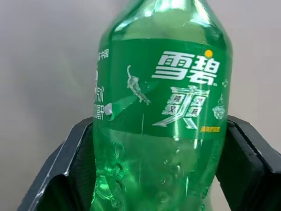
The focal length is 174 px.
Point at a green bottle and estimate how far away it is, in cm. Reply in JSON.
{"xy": [162, 109], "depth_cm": 6.2}
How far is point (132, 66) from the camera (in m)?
0.063
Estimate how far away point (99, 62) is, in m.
0.073
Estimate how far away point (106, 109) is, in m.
0.067
